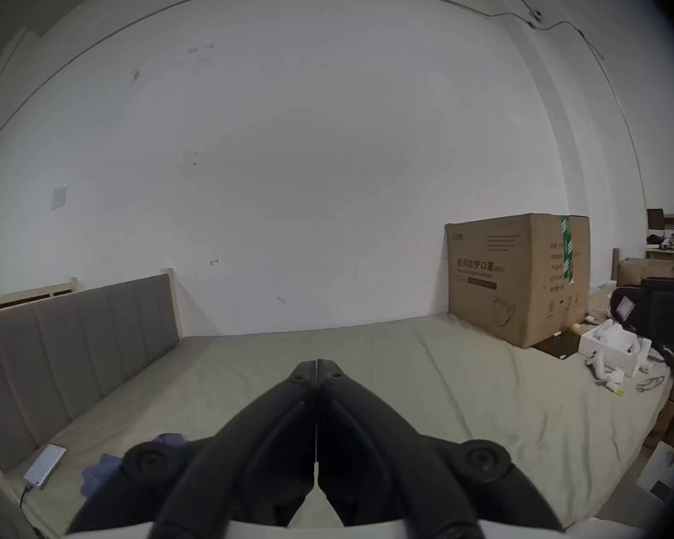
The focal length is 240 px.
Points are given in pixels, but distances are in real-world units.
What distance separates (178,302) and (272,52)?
1.60 m

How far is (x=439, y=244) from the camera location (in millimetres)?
1267

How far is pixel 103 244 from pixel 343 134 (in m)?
1.59

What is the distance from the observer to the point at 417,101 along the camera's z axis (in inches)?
45.96

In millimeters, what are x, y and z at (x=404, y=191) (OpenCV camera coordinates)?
(367, -410, 1210)

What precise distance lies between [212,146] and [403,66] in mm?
1279

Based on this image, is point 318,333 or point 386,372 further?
point 318,333

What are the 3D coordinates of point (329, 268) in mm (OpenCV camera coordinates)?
(-36, -4, 1198)

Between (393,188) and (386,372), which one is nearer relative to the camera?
(386,372)

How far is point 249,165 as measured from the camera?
43.14 inches

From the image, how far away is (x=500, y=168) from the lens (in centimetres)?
126.8

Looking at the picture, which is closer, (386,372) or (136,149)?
(386,372)

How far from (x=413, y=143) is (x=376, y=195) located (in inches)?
15.54

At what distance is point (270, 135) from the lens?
109.4 centimetres

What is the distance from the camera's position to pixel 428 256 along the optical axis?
1.26 meters

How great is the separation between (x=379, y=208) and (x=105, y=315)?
128.8 centimetres

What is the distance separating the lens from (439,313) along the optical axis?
1.27m

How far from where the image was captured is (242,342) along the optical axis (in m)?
1.04

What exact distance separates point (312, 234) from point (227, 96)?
96.0 centimetres

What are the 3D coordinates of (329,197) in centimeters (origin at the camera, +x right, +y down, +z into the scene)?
(-3.6, -35.9, 116.5)

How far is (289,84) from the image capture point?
3.528ft
